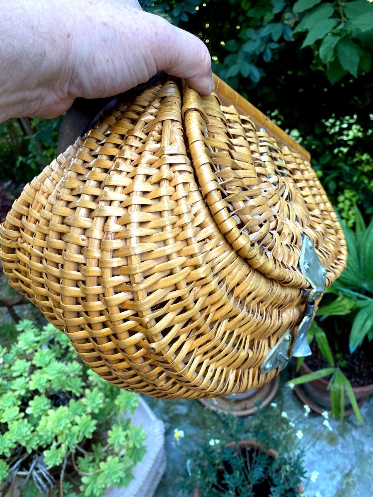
estimated depth of the leaf located at x=340, y=391 = 842 millimetres
straight-line distance the leaf located at x=340, y=391 to the terracotta pot located at x=244, y=399 = 214 millimetres
the terracotta pot located at x=244, y=399 depth from viewpoint = 948 millimetres
est. length of the terracotta pot located at x=244, y=399 = 170 millimetres
